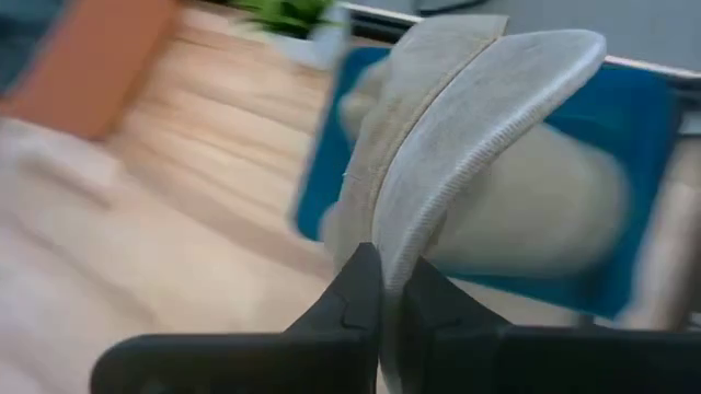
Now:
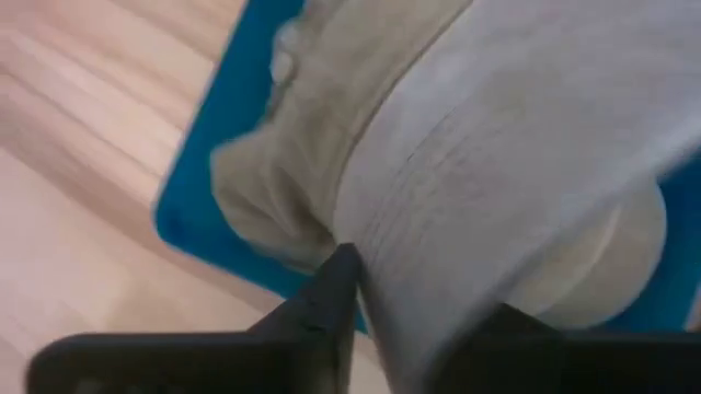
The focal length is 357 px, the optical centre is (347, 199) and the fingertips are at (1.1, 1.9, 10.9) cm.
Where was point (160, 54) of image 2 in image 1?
[276, 136]
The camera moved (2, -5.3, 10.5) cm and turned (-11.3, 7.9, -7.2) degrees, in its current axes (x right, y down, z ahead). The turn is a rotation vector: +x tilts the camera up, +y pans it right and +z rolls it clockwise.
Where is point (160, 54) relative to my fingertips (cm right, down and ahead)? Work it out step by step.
In image 1: (276, 136)
Lens distortion: small
Corrected for the turn = (276, 136) rotated by (11.3, -7.9, 7.2) degrees = (231, 43)
Shift in x = 231 − 160 = 71 px
Pixels from centre = 231 − 347 = -116 px
Depth = (focal length × move right − pixels from centre × move ahead) / shift = (357 × 2 − (-116) × 10.5) / 71 = (714 − (-1218)) / 71 = 1932 / 71 = 27.2 cm
Right of the camera ≈ -14.4 cm
Down from the camera ≈ -11.2 cm
From the fingertips = (right, down, depth) − fingertips = (-14.4, -11.2, 27.2) − (1.1, 1.9, 10.9) = (-15.5, -13.1, 16.3) cm
Would the fingertips close on that exact spot? no
